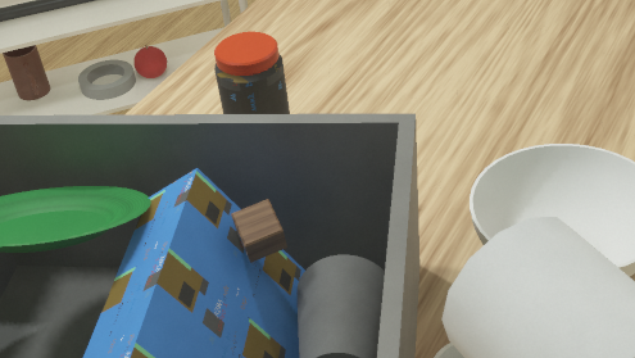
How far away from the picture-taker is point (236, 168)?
2.505ft

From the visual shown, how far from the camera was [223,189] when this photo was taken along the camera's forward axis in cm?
78.0

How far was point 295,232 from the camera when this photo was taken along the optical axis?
802 mm

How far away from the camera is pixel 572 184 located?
85.5 centimetres

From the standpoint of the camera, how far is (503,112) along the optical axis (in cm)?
100.1

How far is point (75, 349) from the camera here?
0.782 m

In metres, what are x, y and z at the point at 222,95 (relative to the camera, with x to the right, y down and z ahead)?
(-0.097, -0.085, 0.929)

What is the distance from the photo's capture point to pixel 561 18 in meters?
1.147

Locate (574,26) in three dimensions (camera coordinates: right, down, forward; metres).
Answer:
(0.322, -0.191, 1.130)

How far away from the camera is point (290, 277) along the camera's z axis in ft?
2.406

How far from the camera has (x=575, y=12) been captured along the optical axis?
1.157 m

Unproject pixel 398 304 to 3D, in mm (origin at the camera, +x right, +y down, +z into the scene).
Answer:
(51, 79, 561)
